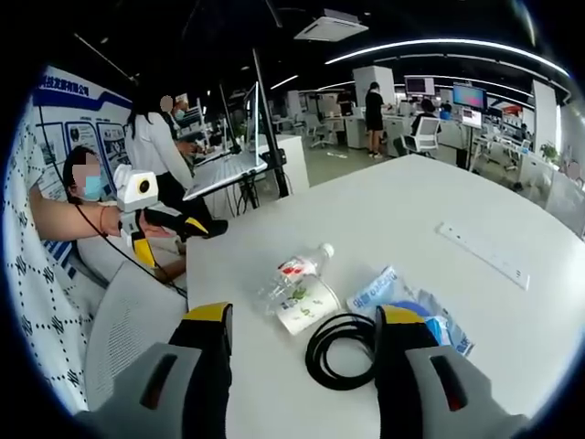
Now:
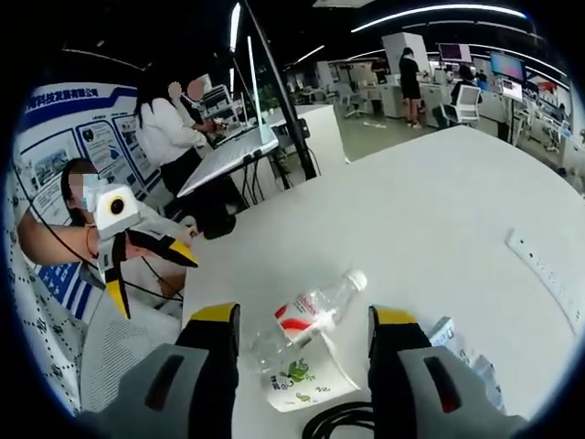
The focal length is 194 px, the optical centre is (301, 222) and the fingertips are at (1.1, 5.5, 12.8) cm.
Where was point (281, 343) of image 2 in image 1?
[284, 285]
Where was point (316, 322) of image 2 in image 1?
[305, 270]
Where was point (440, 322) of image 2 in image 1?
[384, 269]
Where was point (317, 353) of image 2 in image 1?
[310, 280]
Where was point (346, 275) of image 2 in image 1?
[320, 247]
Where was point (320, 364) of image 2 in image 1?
[313, 285]
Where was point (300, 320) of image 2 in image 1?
[295, 268]
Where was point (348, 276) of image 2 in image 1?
[322, 247]
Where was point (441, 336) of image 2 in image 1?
[385, 276]
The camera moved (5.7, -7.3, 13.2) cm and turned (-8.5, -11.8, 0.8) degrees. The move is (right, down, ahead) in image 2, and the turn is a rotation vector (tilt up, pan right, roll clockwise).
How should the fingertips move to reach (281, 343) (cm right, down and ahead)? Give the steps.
Match in image 1: (284, 285)
Lens distortion: too large to triangulate
Estimated depth ≈ 17.3 cm
Right of the camera ≈ -2.1 cm
Down from the camera ≈ 12.7 cm
Offset = (right, down, depth) - fingertips = (-2.1, 12.7, 17.3) - (1.1, 5.5, 12.8) = (-3.2, 7.2, 4.5) cm
Between the fingers? no
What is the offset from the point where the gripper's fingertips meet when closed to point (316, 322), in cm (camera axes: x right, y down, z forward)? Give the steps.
Match in image 1: (305, 270)
Lens distortion: too large to triangulate
Estimated depth ≈ 18.0 cm
Right of the camera ≈ 1.5 cm
Down from the camera ≈ 10.3 cm
Offset = (right, down, depth) - fingertips = (1.5, 10.3, 18.0) - (1.1, 5.5, 12.8) = (0.4, 4.8, 5.2) cm
Between the fingers? no
